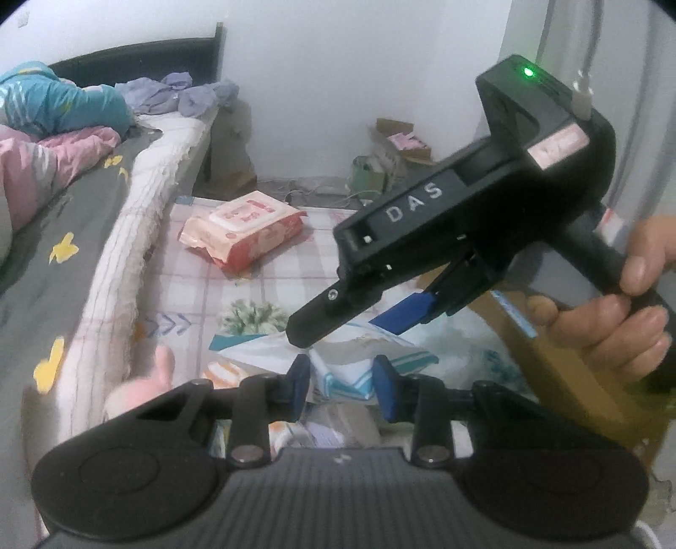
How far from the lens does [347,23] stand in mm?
1314

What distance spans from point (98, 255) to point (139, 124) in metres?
0.909

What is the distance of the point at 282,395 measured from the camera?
9.9cm

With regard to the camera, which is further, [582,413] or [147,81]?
[147,81]

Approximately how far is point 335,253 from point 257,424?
0.454 meters

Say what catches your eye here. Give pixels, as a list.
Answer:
- bed (63, 236)
- cardboard box (562, 372)

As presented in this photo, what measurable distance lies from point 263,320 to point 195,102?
1.240 metres

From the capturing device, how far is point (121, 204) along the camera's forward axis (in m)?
0.421

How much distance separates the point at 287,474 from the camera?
5.4 cm

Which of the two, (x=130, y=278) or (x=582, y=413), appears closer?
(x=582, y=413)

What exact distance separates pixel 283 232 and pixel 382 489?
471mm

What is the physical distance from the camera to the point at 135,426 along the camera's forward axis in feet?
0.197

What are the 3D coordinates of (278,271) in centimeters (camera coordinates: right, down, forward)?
(-9.6, -2.7, 45.2)

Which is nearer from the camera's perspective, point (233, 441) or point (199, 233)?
point (233, 441)

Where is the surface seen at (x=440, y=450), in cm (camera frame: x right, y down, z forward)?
(2.1, 3.6, 6.1)

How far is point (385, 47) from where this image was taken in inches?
57.24

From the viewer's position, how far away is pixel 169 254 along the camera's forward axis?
0.427m

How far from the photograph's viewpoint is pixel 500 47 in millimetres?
1063
